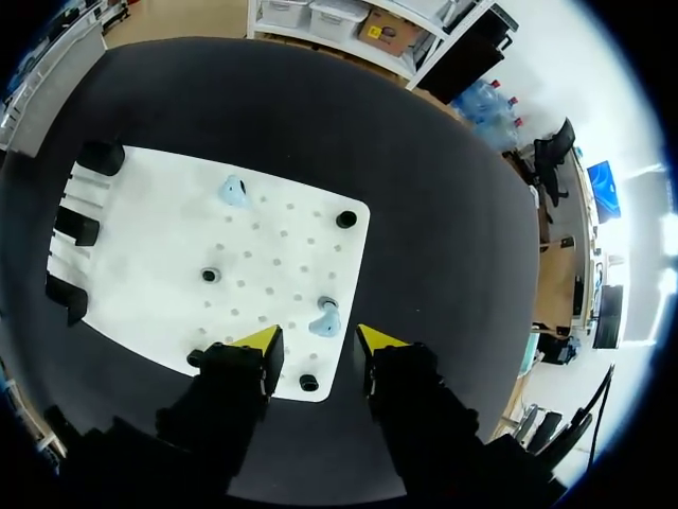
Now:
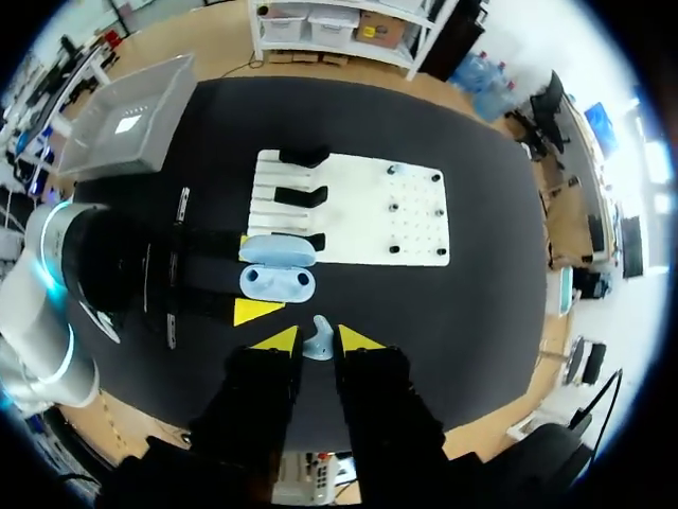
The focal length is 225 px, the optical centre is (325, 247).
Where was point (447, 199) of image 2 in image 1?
[365, 269]
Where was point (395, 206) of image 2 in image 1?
[216, 273]
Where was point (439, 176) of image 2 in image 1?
[354, 216]
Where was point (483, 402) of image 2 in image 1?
out of view
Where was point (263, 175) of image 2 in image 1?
[73, 181]
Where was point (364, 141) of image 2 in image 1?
[220, 127]
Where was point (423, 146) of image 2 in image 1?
[345, 148]
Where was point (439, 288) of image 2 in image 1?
[297, 428]
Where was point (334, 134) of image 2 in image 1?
[178, 114]
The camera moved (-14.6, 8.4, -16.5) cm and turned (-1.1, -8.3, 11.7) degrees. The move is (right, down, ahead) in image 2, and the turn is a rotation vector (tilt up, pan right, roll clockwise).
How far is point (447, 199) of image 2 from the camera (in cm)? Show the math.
Match in image 1: (365, 269)
Lens distortion: too large to triangulate
Depth ≈ 32.9 cm
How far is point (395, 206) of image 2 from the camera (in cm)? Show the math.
Match in image 1: (216, 273)
Lens distortion: too large to triangulate
Depth ≈ 30.1 cm
